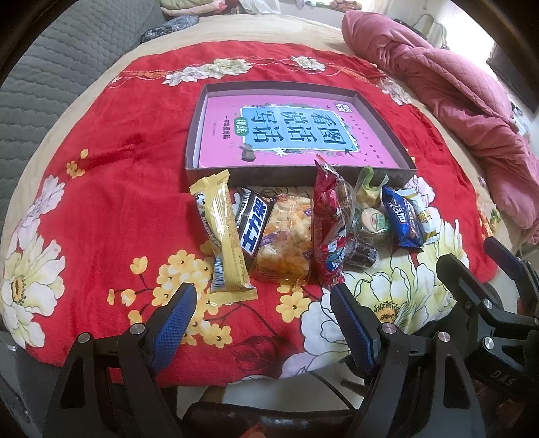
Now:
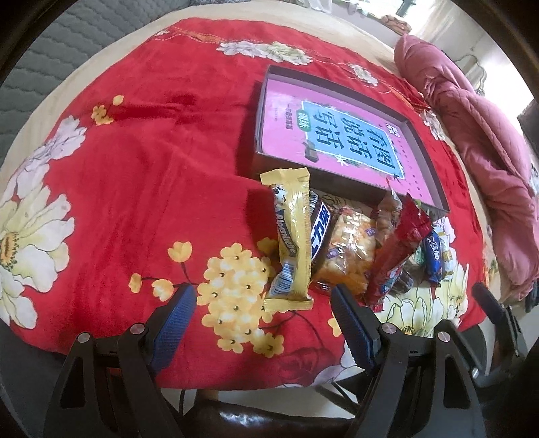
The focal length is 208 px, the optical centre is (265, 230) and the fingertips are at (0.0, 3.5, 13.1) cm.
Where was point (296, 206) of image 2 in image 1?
[218, 206]
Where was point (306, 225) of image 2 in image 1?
[227, 220]
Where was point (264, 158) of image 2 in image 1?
[196, 172]
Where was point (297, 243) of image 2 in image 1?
[219, 238]
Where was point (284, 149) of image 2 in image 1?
[221, 158]
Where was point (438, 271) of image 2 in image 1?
[410, 235]
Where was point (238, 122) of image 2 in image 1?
[180, 147]
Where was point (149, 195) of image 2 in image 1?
[114, 227]
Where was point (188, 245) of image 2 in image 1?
[144, 259]
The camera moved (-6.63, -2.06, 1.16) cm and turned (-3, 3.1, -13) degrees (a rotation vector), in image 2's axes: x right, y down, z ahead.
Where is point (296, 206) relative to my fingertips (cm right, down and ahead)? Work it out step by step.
In image 1: (218, 206)
Lens distortion: small
Corrected for the turn = (218, 206) rotated by (3, -3.1, 13) degrees = (214, 183)
Shift in x = 214 - 296 = -82 px
Pixels from centre = 214 - 265 = -51 px
Depth = (focal length · move right - pixels from centre · move ahead) / shift = (208 · (-6.63) - (-51) · 1.16) / (-82) = (-1379.04 - (-59.16)) / (-82) = -1319.88 / (-82) = 16.1 cm
Right of the camera = (x - centre x) · depth / focal length = (296 - 265) · 16.1 / 208 = 2.4 cm
Down from the camera = (y - centre y) · depth / focal length = (206 - 230) · 16.1 / 208 = -1.9 cm
From the fingertips = (right, down, depth) - fingertips = (2.4, -1.9, 16.1) - (0.0, 3.5, 13.1) = (2.4, -5.4, 3.0) cm
If I closed now, would that point be between the fingertips? no
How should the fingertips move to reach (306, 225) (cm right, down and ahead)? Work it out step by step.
In image 1: (227, 220)
Lens distortion: small
Corrected for the turn = (227, 220) rotated by (3, -3.1, 13) degrees = (220, 199)
Shift in x = 220 - 306 = -86 px
Pixels from centre = 220 - 265 = -45 px
Depth = (focal length · move right - pixels from centre · move ahead) / shift = (208 · (-6.63) - (-45) · 1.16) / (-86) = (-1379.04 - (-52.2)) / (-86) = -1326.84 / (-86) = 15.4 cm
Right of the camera = (x - centre x) · depth / focal length = (306 - 265) · 15.4 / 208 = 3.0 cm
Down from the camera = (y - centre y) · depth / focal length = (225 - 230) · 15.4 / 208 = -0.4 cm
From the fingertips = (right, down, depth) - fingertips = (3.0, -0.4, 15.4) - (0.0, 3.5, 13.1) = (3.0, -3.9, 2.3) cm
If I closed now, would that point be between the fingertips? no
